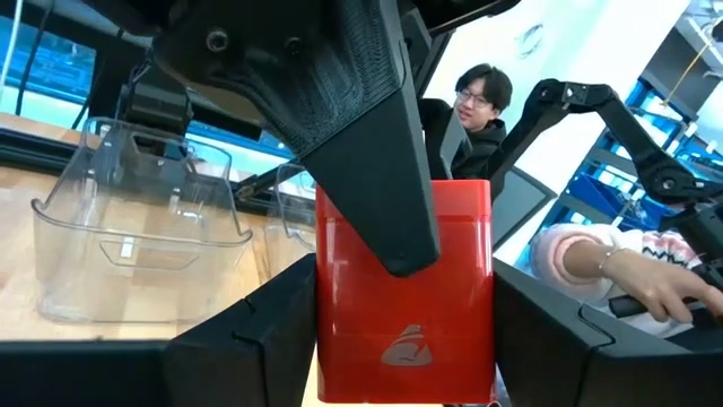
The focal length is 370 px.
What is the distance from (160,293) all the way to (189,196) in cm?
23.4

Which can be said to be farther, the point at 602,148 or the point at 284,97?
the point at 602,148

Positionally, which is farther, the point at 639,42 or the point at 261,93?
the point at 639,42

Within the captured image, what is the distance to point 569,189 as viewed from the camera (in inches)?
142.41

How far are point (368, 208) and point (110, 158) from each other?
0.531 meters

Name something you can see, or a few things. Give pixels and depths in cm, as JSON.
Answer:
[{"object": "red block", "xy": [403, 282], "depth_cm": 8.7}]

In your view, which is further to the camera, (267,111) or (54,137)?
(54,137)

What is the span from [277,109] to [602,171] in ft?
13.783

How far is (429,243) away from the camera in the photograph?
0.078 meters

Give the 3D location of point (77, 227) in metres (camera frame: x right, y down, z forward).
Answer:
(-0.218, 0.016, 0.274)

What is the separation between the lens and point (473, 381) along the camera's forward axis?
0.282 feet

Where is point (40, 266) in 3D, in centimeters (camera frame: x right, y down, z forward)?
(-26.2, 4.8, 29.2)

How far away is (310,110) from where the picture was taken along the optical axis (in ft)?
0.272

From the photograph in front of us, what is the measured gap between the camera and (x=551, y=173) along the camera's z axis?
10.747 ft

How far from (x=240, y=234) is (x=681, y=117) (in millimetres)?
5061

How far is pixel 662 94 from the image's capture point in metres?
3.831

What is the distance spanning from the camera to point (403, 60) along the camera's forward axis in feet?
0.273

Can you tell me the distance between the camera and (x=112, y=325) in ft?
1.090
